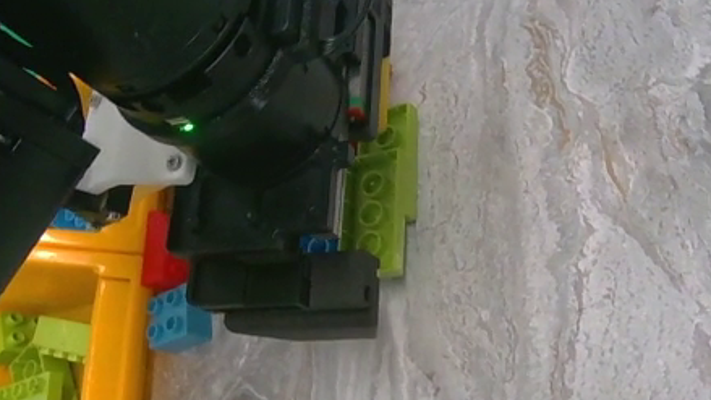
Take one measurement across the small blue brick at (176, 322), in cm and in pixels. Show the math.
Physical span: about 3.5 cm
Opposite edges: (166, 292), (185, 348)
Apparent span = sqrt((185 - 166)^2 + (348 - 292)^2) = 59 px
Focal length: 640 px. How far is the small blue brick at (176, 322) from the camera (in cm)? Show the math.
Depth = focal length * physical span / apparent span = 640 * 3.5 / 59 = 38.0 cm
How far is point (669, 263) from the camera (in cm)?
25.7
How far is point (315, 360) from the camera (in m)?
0.332
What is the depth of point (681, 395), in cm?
24.1
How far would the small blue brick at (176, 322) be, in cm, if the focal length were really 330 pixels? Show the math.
Depth = focal length * physical span / apparent span = 330 * 3.5 / 59 = 19.6 cm
